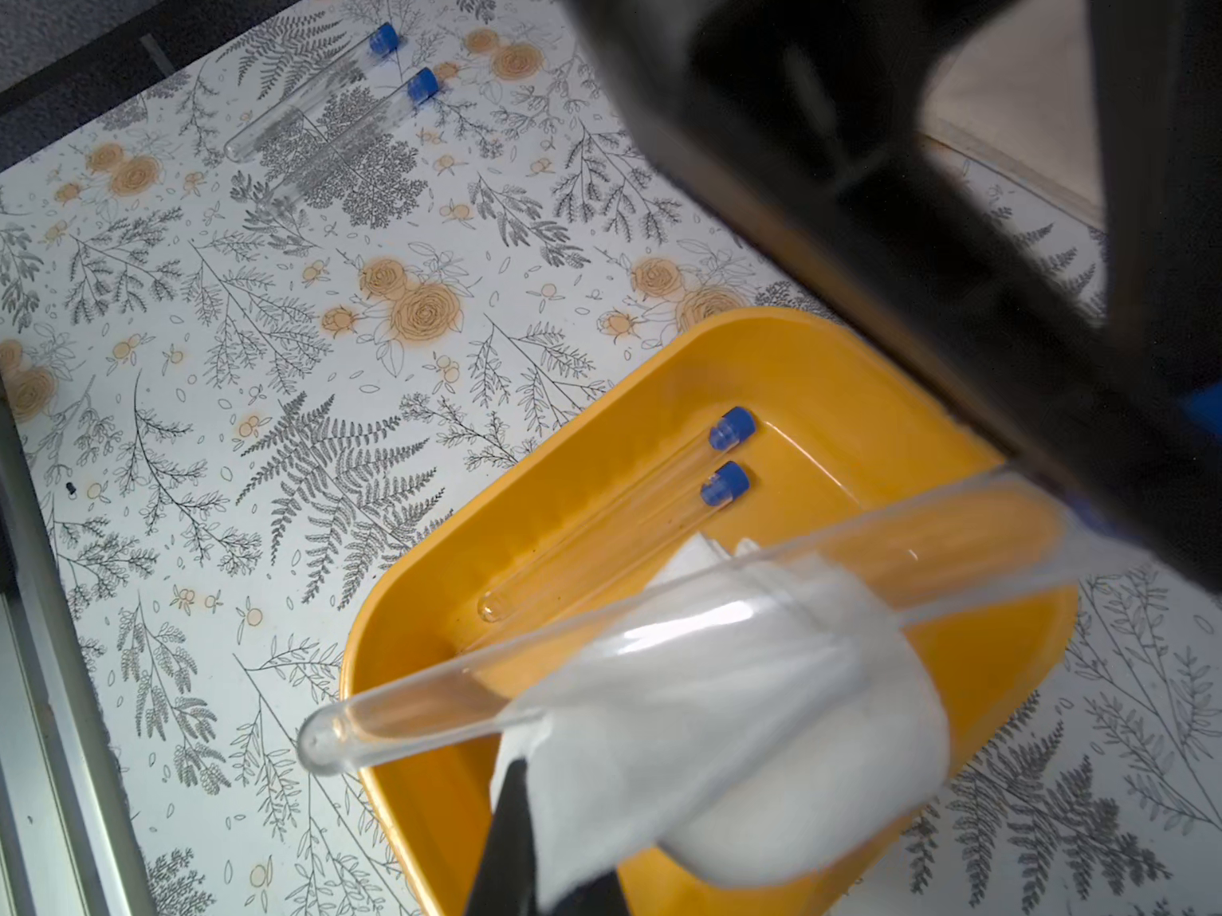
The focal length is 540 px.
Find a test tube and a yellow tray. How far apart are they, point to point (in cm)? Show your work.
Test tube: at (659, 509), depth ≈ 25.1 cm
Yellow tray: at (856, 443), depth ≈ 24.1 cm
Difference across the image ≈ 9.1 cm
Depth difference = 25.1 − 24.1 = 1.0 cm
Distance = √(difference across the image² + depth difference²) = √(9.1² + 1.0²) = 9.2 cm
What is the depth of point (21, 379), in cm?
32.8
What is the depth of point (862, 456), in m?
0.242
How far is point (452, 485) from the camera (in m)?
0.250
